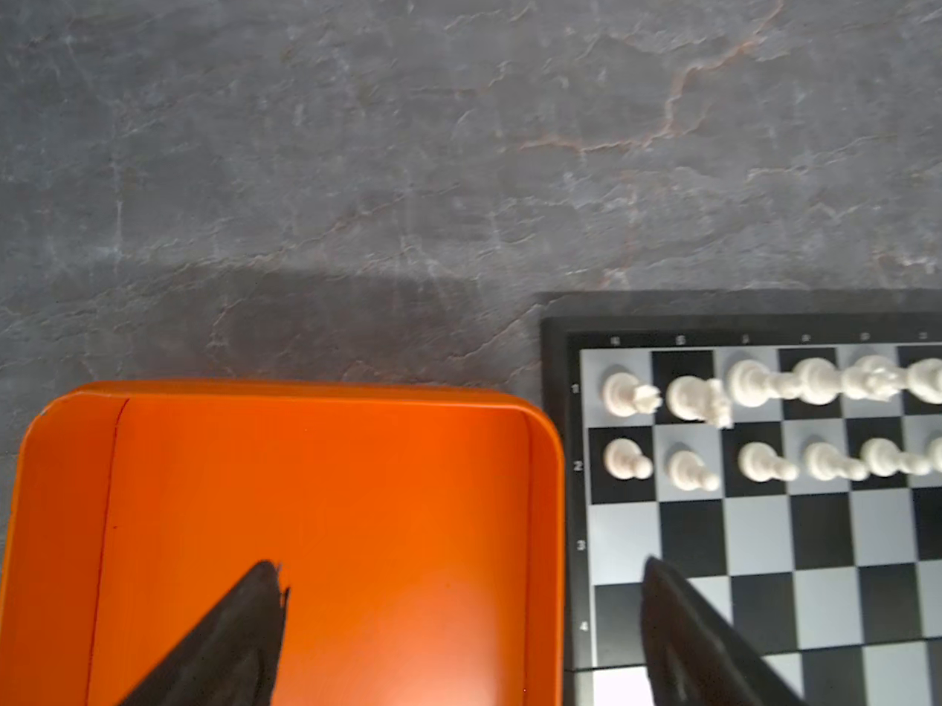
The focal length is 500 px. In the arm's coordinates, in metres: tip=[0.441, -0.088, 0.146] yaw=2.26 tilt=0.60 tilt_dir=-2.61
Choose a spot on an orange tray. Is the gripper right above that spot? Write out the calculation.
Orange tray: at (397, 490)
Spot straight below the gripper: (427, 459)
Error right in the image ≈ -0.013 m
Error up in the image ≈ -0.013 m
Image right, in the arm's axes = (cos(yaw), sin(yaw)) = (cos(2.26), sin(2.26)) = (-0.636, 0.772)
Image up, in the arm's axes = (-sin(yaw), cos(yaw)) = (-0.772, -0.636)
Move = error right × image right + error up × image up = -0.013 × (-0.636, 0.772) + (-0.013) × (-0.772, -0.636) = (0.018, -0.002) m
New position = tip + move = (0.441, -0.088) + (0.018, -0.002) = (0.459, -0.090) m
Distance to move = √(0.018² + (-0.002)²) = 0.018 m
Lined up (within 0.02 m)? 0.018 < 0.02, so yes
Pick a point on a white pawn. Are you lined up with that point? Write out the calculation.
White pawn: at (630, 466)
Spot straight below the gripper: (427, 459)
Error right in the image ≈ 0.085 m
Error up in the image ≈ 0.000 m
Image right, in the arm's axes = (cos(yaw), sin(yaw)) = (cos(2.26), sin(2.26)) = (-0.636, 0.772)
Image up, in the arm's axes = (-sin(yaw), cos(yaw)) = (-0.772, -0.636)
Move = error right × image right + error up × image up = 0.085 × (-0.636, 0.772) + 0.000 × (-0.772, -0.636) = (-0.054, 0.066) m
New position = tip + move = (0.441, -0.088) + (-0.054, 0.066) = (0.387, -0.022) m
Distance to move = √((-0.054)² + 0.066²) = 0.085 m
Lined up (within 0.02 m)? 0.085 ≥ 0.02, so no
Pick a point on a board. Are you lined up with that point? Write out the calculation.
Board: at (917, 596)
Spot straight below the gripper: (427, 459)
Error right in the image ≈ 0.227 m
Error up in the image ≈ -0.060 m
Image right, in the arm's axes = (cos(yaw), sin(yaw)) = (cos(2.26), sin(2.26)) = (-0.636, 0.772)
Image up, in the arm's axes = (-sin(yaw), cos(yaw)) = (-0.772, -0.636)
Move = error right × image right + error up × image up = 0.227 × (-0.636, 0.772) + (-0.060) × (-0.772, -0.636) = (-0.098, 0.213) m
New position = tip + move = (0.441, -0.088) + (-0.098, 0.213) = (0.343, 0.125) m
Distance to move = √((-0.098)² + 0.213²) = 0.234 m
Lined up (within 0.02 m)? 0.234 ≥ 0.02, so no
